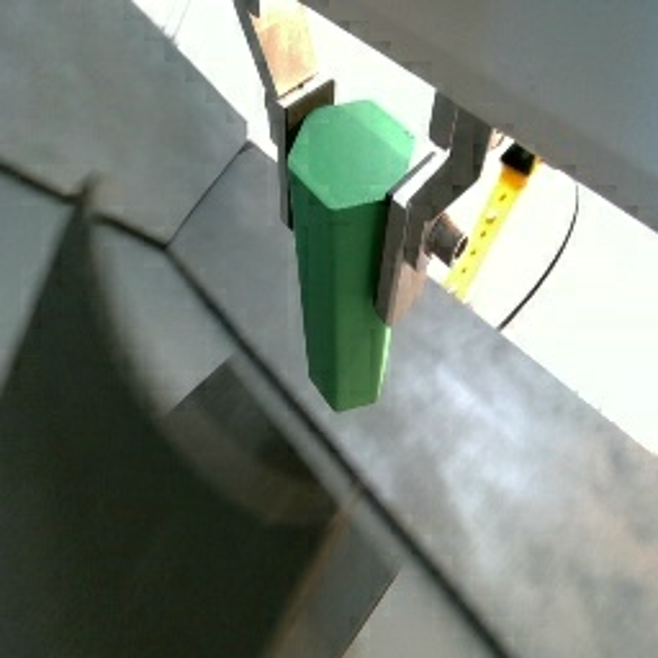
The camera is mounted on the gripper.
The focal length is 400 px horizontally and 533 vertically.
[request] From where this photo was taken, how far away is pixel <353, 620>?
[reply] ~6.1 inches
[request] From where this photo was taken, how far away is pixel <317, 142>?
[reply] ~4.9 inches
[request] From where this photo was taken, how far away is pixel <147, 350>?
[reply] ~10.3 inches
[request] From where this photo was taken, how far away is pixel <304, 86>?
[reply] ~5.2 inches
